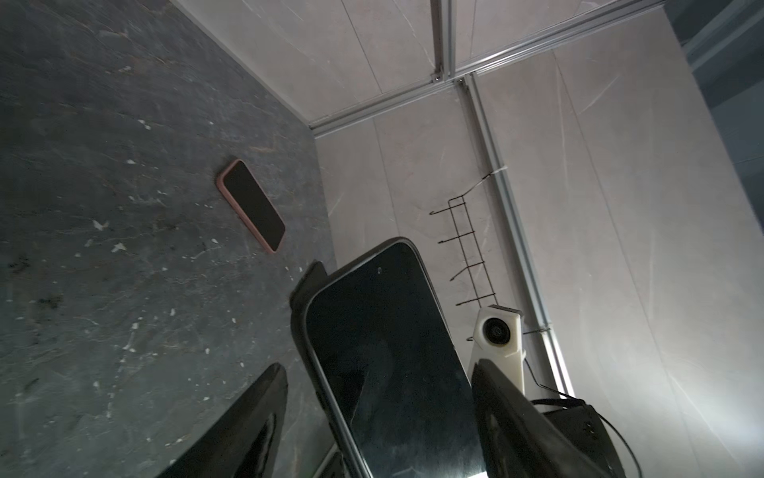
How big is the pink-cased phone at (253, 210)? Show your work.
Real size ≈ 15.0 cm
Edges: (225, 167), (278, 247)
Size in pixels = √((278 − 225)² + (247 − 167)²) = 96 px
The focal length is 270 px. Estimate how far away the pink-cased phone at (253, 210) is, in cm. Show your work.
Depth = focal length × real size ÷ size in pixels = 270 × 15.0 ÷ 96 = 42.2 cm
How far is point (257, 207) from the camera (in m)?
0.457
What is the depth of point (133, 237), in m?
0.273
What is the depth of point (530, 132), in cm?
69.5
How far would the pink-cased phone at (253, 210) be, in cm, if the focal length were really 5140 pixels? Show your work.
Depth = focal length × real size ÷ size in pixels = 5140 × 15.0 ÷ 96 = 803.1 cm
